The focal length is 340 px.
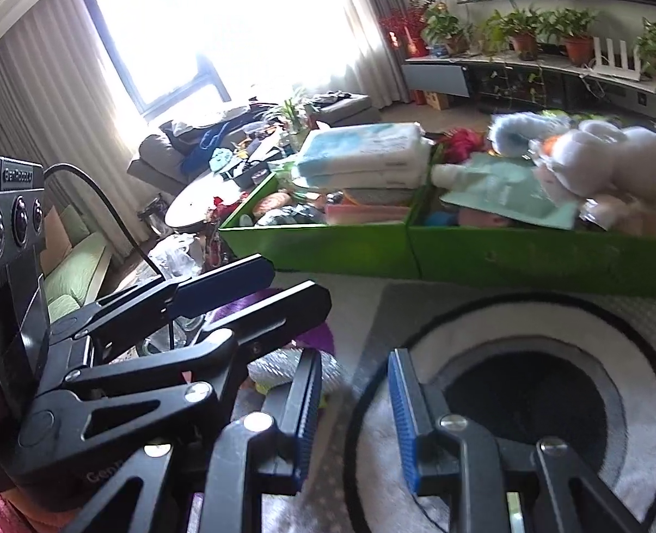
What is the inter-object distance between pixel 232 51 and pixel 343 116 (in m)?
1.15

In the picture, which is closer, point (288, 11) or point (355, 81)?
point (288, 11)

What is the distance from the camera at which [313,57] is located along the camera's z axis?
7.376 feet

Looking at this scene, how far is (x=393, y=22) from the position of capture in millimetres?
1884

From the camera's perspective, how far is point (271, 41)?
6.919 feet

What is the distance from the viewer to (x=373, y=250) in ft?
1.06

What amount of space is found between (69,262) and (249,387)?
2.18 meters

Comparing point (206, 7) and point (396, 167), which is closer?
point (396, 167)

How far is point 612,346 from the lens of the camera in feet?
0.60

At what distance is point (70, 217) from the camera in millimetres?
1928

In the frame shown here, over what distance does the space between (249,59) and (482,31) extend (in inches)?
65.10

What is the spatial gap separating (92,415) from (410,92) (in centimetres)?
282.7

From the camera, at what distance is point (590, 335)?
19.9 centimetres

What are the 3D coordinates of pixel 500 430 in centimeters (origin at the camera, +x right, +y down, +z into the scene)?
(11.6, 11.3, 18.7)

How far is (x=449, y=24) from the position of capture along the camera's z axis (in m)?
1.54

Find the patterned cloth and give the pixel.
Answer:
(642,372)

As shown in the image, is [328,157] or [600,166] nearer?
[600,166]

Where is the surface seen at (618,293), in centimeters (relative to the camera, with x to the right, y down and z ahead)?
(24.8, 2.2, 20.6)
